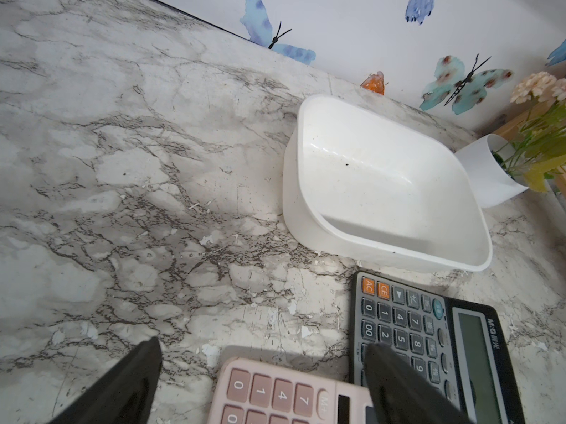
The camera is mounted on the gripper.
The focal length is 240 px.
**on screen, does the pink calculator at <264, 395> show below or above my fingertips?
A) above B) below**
B)

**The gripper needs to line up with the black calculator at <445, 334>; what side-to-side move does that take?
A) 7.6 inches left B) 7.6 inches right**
B)

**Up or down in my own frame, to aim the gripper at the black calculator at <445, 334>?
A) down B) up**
A)

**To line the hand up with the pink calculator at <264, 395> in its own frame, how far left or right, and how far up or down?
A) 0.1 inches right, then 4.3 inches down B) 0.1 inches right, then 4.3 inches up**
A)

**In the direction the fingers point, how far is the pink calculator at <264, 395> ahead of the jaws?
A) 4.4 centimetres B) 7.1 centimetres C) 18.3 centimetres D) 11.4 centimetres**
A)

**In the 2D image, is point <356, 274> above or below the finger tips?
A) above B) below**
A)

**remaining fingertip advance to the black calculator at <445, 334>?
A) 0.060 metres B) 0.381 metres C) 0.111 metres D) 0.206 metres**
C)

